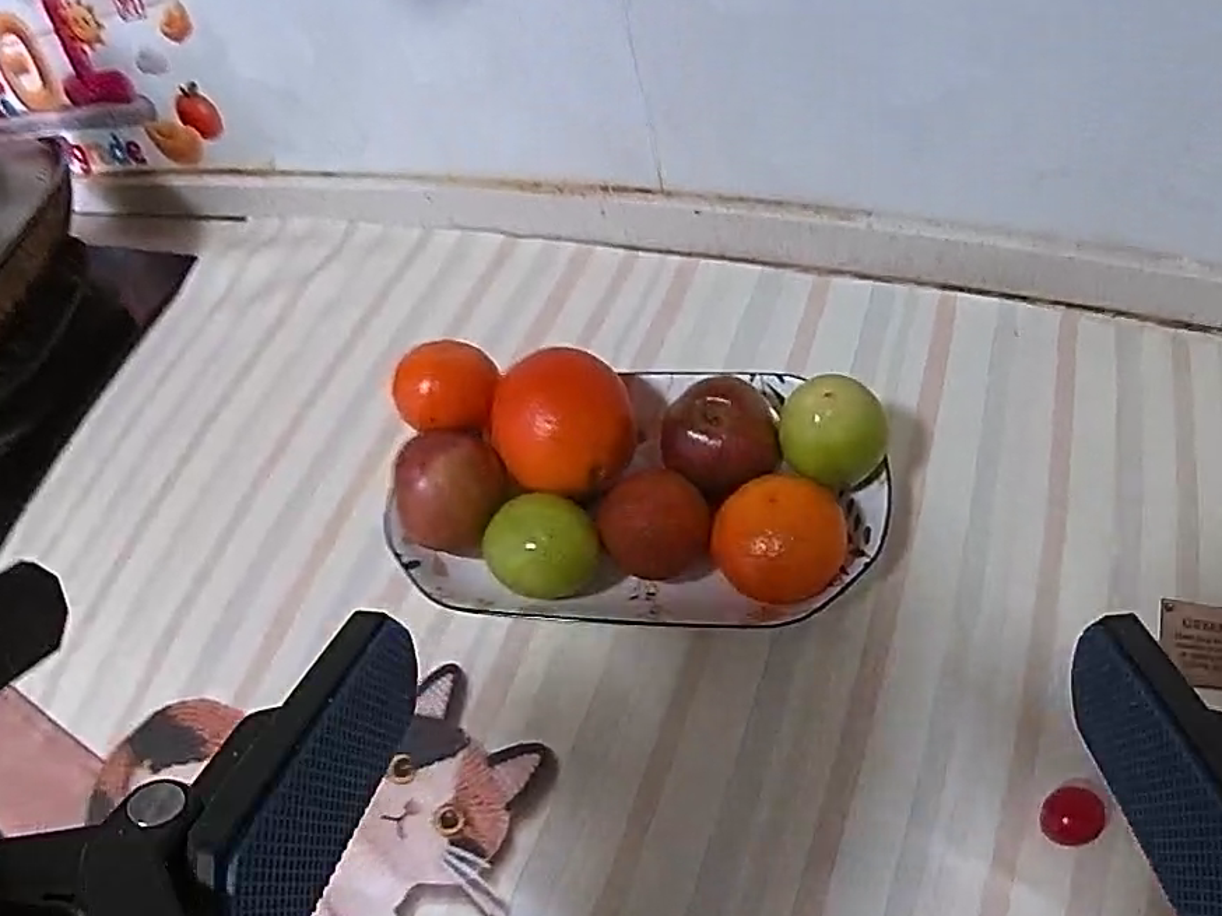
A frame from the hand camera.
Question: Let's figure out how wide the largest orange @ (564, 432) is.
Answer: Approximately 7.6 cm.

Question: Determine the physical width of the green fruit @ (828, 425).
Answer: Looks like 5.4 cm.

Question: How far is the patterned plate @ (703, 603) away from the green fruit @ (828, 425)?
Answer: I'd say 10.6 cm.

